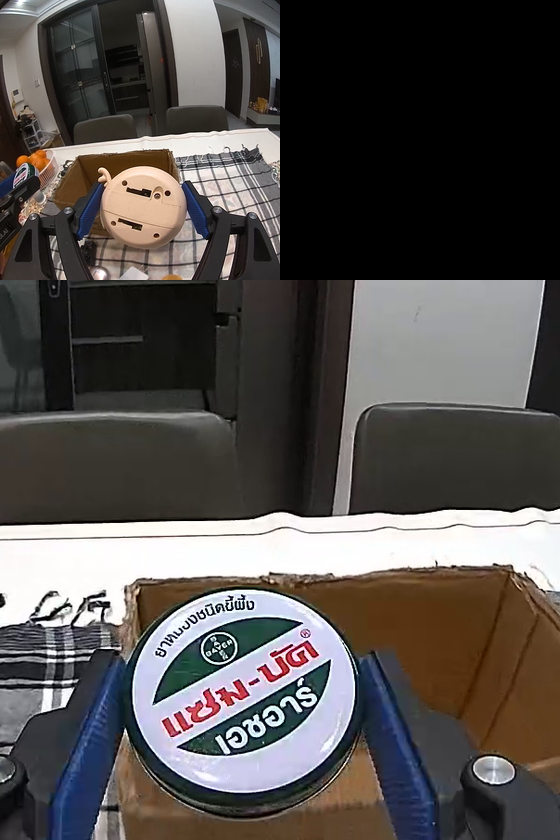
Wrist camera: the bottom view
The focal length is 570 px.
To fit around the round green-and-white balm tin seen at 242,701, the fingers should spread 4.5 cm.
